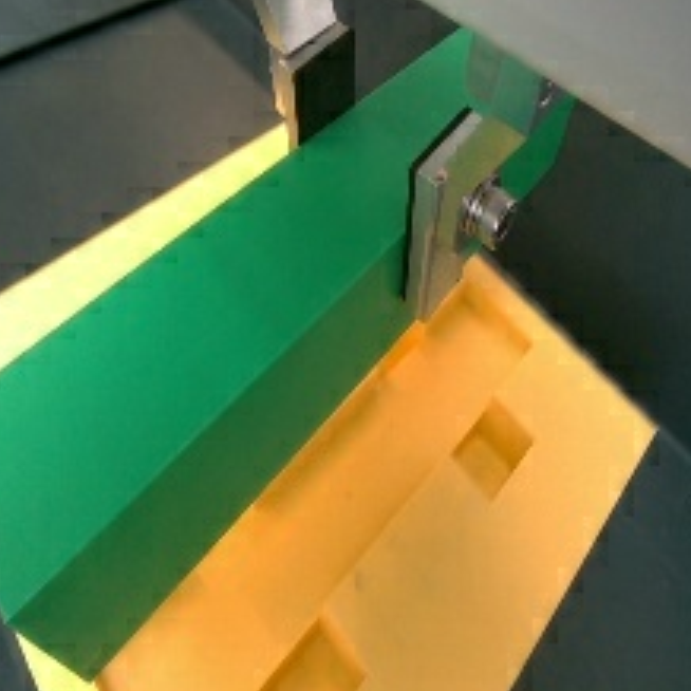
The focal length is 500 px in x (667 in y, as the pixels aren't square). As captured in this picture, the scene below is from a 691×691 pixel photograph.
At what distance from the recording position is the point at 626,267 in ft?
0.897

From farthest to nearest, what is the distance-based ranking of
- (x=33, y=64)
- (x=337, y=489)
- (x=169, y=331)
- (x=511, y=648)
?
(x=33, y=64)
(x=337, y=489)
(x=511, y=648)
(x=169, y=331)

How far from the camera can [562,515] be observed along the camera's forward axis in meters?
0.196

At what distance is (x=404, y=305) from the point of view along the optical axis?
13.6 cm

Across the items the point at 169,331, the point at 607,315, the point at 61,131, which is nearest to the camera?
the point at 169,331

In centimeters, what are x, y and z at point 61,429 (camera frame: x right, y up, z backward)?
(-5.3, -1.2, -9.2)

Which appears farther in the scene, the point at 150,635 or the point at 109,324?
the point at 150,635

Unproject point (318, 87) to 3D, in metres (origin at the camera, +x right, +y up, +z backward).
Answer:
(-0.007, 0.052, -0.133)

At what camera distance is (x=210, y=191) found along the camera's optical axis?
262 millimetres

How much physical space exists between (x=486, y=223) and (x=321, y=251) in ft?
0.124

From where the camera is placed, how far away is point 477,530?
190 mm

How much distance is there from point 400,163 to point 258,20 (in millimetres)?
354

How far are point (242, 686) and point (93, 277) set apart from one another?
0.495 ft

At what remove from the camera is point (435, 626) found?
0.173 meters

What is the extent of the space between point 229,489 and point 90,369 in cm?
3.4

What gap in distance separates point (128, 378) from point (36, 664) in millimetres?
106

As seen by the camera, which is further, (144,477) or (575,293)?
(575,293)

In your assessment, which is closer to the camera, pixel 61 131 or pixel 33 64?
pixel 61 131

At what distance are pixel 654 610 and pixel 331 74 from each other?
9.43 inches

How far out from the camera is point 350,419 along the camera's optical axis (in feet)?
0.717

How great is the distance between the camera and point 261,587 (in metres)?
0.182

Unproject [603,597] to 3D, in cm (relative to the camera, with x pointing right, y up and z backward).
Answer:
(12.5, -9.2, -23.8)

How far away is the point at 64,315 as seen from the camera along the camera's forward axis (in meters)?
0.217
